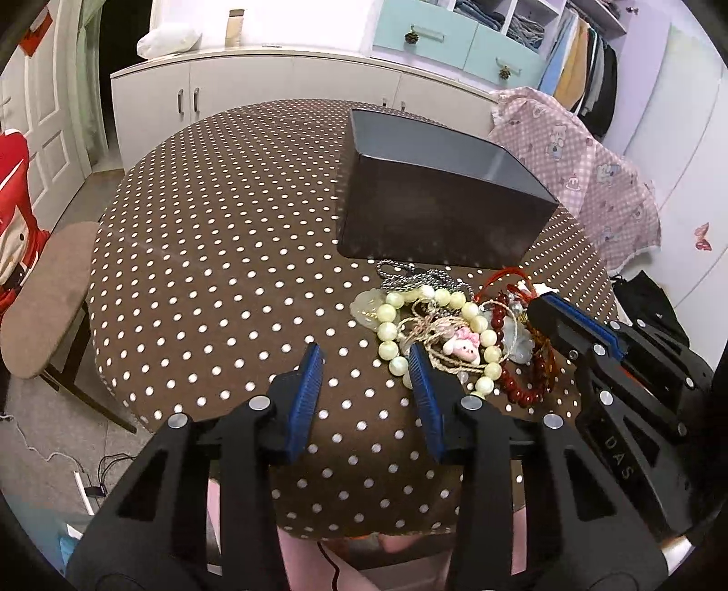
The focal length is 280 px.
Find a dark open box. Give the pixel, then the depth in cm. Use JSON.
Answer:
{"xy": [437, 196], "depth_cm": 14.3}

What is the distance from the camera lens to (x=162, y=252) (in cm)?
14.0

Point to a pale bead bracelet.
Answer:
(455, 300)

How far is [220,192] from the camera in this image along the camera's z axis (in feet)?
0.62

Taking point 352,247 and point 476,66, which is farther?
point 476,66

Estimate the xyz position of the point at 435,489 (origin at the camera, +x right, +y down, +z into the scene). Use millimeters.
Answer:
(30, 89, 92)

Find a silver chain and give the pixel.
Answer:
[410, 277]

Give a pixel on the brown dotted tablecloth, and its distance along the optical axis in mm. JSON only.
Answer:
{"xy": [219, 255], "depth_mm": 149}

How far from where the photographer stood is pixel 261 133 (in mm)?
273

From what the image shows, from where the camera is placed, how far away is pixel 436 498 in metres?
0.09

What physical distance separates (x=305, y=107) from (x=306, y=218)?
0.959 ft

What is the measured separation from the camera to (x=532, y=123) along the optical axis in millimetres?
765

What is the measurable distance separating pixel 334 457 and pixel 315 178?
0.673ft

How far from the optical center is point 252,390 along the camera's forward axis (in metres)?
0.11

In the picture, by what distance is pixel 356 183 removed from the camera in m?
0.13

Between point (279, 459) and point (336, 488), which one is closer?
point (279, 459)

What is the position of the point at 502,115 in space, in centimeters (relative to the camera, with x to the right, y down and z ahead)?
(53.2, -64.4, 85.9)

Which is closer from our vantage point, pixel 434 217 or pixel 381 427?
pixel 381 427

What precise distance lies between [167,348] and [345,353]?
0.287 ft

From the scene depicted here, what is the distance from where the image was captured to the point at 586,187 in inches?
23.77
